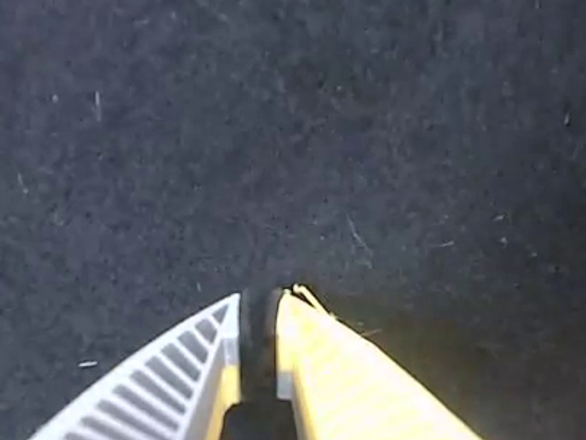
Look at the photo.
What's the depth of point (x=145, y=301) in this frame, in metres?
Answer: It's about 0.131 metres away.
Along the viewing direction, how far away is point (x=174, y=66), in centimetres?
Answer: Roughly 12.6 centimetres from the viewpoint.
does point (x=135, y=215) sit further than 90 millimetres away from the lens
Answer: Yes.
